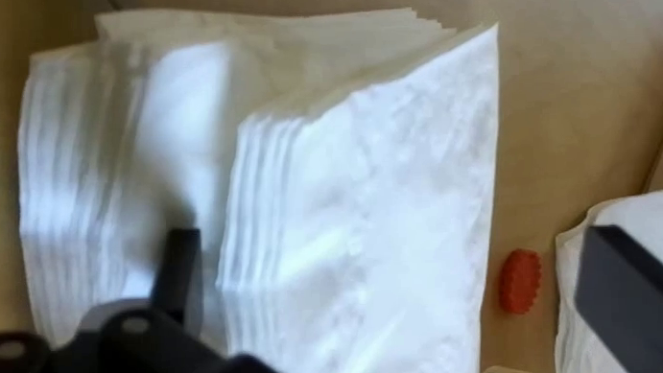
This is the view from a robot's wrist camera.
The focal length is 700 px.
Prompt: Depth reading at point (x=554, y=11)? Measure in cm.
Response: 33.6 centimeters.

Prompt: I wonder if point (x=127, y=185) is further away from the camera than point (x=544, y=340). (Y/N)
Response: N.

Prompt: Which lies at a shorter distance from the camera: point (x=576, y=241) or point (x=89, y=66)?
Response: Point (x=89, y=66).

